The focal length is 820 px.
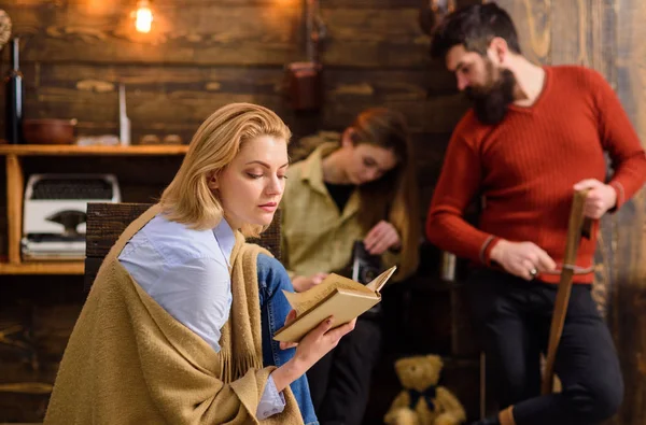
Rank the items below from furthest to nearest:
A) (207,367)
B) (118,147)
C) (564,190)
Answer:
(118,147) → (564,190) → (207,367)

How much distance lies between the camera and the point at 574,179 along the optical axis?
2707mm

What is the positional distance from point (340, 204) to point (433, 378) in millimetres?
760

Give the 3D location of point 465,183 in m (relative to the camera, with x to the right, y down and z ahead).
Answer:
(0.50, -0.10, 2.88)

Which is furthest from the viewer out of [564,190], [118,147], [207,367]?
[118,147]

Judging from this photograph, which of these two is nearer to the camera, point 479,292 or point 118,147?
point 479,292

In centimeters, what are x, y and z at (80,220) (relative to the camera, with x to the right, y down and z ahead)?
(-100, 3, 338)

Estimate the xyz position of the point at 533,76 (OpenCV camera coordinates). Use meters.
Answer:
(0.73, -0.47, 2.85)

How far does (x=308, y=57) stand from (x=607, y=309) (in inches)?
64.3

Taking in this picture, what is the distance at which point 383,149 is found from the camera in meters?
3.06

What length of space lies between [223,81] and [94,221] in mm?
1883

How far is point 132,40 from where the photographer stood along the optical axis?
361 cm

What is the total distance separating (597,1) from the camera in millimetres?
3096

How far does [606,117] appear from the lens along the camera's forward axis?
9.08 feet

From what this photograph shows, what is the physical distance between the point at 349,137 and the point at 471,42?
1.98 ft

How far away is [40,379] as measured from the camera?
3572 millimetres

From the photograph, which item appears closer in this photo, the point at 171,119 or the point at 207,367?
the point at 207,367

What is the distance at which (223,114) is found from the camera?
1.58 meters

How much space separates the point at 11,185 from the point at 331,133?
1.32 meters

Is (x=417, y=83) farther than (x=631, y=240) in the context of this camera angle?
Yes

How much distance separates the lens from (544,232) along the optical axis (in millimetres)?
2705

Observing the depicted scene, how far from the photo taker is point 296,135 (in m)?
3.58

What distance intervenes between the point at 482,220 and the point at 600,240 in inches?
20.2
